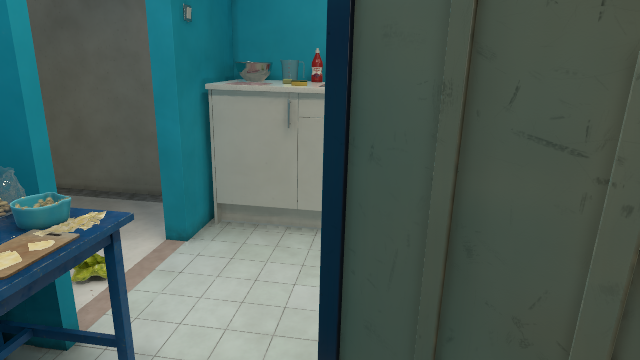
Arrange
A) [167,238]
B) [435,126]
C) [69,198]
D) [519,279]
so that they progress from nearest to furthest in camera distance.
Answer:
1. [519,279]
2. [435,126]
3. [69,198]
4. [167,238]

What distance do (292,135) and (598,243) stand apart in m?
2.406

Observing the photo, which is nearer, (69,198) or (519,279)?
(519,279)

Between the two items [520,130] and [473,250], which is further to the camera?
[473,250]

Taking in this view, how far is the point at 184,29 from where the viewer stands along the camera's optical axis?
7.509 feet

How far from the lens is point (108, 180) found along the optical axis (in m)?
3.335

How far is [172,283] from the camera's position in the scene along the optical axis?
2.044 meters

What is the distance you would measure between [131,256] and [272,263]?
0.783 m

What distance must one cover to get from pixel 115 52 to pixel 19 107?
1930 millimetres

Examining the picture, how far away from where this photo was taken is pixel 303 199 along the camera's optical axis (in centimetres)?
261.8

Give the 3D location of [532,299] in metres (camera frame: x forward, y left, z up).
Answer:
(0.166, -0.085, -0.048)

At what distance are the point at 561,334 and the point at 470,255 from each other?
1.77 inches

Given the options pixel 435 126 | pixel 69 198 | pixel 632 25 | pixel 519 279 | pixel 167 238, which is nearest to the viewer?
pixel 632 25

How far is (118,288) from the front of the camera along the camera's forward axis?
1.317m

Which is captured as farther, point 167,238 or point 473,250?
point 167,238

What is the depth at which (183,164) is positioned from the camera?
2383 mm

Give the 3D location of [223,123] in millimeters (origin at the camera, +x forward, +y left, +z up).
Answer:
(2563, 592, 346)

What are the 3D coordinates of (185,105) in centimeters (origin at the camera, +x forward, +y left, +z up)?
(235.9, 75.9, 42.0)

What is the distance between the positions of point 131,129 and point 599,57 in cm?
342.2

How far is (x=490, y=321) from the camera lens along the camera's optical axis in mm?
184

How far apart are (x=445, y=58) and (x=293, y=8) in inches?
115.06

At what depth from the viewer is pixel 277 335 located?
5.523 feet

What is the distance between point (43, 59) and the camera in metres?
3.136
